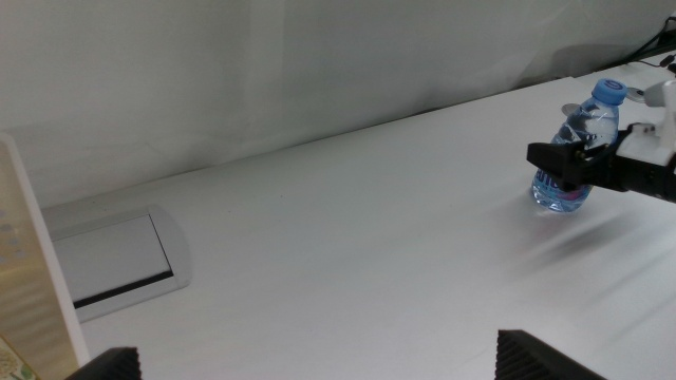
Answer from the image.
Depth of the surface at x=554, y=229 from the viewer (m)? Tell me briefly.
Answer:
The estimated depth of the surface at x=554, y=229 from the camera is 0.519 m.
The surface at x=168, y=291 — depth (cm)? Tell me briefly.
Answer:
From where the picture was taken, the surface at x=168, y=291 is about 45.1 cm away.
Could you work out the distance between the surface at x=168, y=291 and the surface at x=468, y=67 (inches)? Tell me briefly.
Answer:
Taking depth into account, the surface at x=168, y=291 and the surface at x=468, y=67 are 20.5 in apart.
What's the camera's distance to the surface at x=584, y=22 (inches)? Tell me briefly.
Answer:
Seen from the camera, the surface at x=584, y=22 lies at a depth of 31.6 in.
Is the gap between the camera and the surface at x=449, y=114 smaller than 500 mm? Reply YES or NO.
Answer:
NO
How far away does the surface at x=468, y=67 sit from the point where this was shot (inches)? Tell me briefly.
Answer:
The distance between the lens and the surface at x=468, y=67 is 28.1 in.
